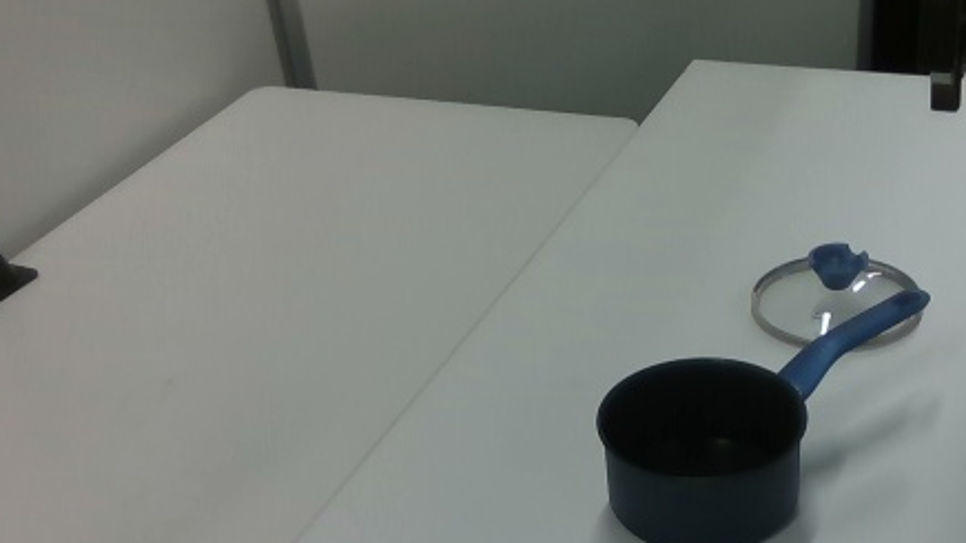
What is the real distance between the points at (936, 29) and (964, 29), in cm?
3.4
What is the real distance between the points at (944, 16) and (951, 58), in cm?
3.2
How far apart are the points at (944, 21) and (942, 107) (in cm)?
7.8
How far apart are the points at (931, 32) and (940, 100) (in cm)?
6.4
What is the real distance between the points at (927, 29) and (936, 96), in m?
0.06
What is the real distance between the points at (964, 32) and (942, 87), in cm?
4.3
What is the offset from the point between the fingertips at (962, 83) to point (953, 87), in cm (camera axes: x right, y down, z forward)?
-1.9, 1.6, -4.8
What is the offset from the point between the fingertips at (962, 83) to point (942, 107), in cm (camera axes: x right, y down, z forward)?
-2.5, 2.9, -3.9
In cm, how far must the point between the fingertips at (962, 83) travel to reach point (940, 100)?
5.6
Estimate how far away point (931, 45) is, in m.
1.02
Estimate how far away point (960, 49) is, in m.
1.01
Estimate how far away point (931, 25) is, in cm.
98.5
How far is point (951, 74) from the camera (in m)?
1.02
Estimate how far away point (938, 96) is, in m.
1.03
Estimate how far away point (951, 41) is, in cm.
98.4
